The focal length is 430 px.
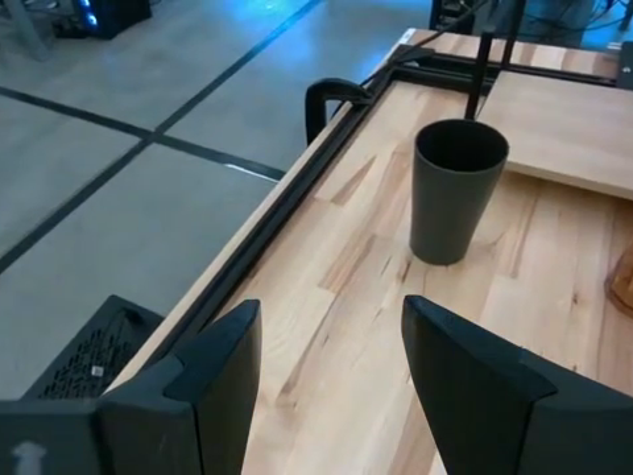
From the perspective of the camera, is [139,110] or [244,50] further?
[244,50]

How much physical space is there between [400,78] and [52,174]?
1.917 meters

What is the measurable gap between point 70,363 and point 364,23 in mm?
2844

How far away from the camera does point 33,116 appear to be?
236.2 centimetres

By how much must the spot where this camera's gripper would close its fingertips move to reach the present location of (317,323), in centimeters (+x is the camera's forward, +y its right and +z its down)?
(30.1, -0.3, 6.3)

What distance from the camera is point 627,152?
0.486 meters

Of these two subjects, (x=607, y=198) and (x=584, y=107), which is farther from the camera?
(x=584, y=107)

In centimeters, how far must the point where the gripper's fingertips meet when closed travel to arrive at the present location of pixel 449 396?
3.6

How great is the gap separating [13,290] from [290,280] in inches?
61.63

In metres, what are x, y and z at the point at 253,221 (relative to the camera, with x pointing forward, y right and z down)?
(0.491, -0.073, -0.019)

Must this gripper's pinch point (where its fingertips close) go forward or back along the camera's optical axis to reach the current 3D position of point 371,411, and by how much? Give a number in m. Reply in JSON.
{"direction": "forward", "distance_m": 0.244}

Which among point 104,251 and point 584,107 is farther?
point 104,251

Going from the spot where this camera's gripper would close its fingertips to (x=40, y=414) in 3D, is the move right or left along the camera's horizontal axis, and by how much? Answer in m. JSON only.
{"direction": "left", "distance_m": 0.026}

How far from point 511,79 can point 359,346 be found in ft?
1.441

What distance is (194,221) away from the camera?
171.7 cm

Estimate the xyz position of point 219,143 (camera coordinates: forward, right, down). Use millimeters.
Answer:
(2068, -477, -461)

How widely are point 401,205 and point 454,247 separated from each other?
0.104 m

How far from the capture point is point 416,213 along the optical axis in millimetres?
421

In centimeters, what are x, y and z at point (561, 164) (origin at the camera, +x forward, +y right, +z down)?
(47.9, 26.5, -7.9)

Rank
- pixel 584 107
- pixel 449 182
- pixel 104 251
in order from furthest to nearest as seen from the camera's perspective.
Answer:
pixel 104 251 > pixel 584 107 > pixel 449 182

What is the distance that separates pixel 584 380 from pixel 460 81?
0.681 meters

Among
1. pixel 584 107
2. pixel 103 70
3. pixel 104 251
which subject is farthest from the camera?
pixel 103 70

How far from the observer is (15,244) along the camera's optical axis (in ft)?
5.546

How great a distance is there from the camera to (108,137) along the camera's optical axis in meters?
2.166

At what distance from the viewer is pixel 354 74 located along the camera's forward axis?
243.2 centimetres

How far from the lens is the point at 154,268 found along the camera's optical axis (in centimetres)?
156.2

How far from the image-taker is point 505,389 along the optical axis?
64mm
